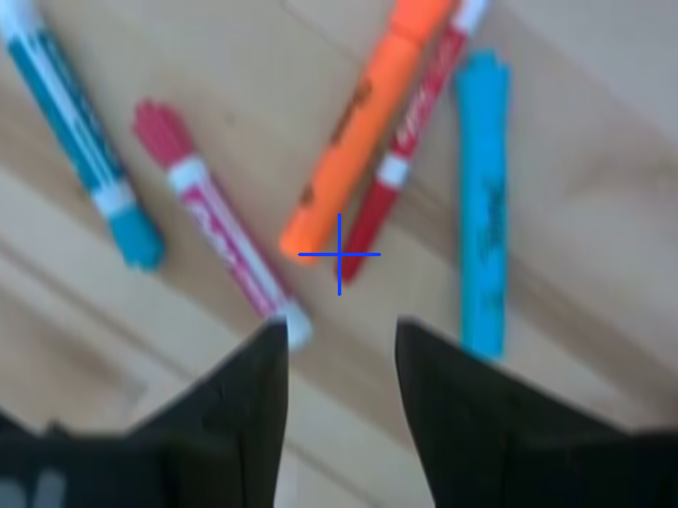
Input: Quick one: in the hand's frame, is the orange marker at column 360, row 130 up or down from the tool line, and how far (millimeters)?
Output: Up: 40mm.
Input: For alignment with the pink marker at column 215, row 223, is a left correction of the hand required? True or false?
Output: True.
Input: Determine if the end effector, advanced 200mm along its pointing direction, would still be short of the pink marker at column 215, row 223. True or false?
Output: False.
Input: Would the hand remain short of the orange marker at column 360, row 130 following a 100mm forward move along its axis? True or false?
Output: False.
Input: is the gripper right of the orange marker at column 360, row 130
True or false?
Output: False.
